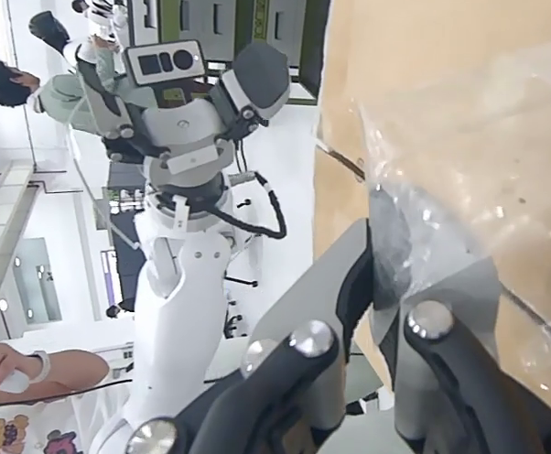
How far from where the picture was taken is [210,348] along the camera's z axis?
1.672ft

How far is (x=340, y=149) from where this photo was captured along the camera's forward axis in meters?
0.293

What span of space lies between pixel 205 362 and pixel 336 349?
0.455 metres

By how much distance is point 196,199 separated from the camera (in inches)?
16.06

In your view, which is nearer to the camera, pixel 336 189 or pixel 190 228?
pixel 336 189

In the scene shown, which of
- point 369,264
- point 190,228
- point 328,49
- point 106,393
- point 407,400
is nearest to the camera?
point 407,400

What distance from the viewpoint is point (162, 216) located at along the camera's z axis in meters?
0.426

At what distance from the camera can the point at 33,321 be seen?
19.747 feet

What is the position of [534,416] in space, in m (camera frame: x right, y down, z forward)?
(0.042, 0.032, 0.065)

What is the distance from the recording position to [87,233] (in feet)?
20.832

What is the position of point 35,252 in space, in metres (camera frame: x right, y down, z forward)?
(-2.994, 0.317, 6.204)

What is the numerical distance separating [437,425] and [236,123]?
1.011ft

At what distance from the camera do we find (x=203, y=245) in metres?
0.464

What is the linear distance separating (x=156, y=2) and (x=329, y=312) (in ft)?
5.893

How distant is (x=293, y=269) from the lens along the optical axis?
3140 mm

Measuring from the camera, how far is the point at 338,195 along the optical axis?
310mm

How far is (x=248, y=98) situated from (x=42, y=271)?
6.522m

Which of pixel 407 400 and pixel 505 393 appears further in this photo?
pixel 407 400

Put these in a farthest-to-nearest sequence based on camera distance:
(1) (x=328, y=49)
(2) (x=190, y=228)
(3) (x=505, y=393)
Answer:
(2) (x=190, y=228) → (1) (x=328, y=49) → (3) (x=505, y=393)

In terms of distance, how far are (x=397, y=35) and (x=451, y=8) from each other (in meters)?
0.044

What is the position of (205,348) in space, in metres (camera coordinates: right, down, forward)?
(-0.078, 0.133, 0.508)

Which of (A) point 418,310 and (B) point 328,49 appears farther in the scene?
(B) point 328,49

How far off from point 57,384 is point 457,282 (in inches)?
34.93
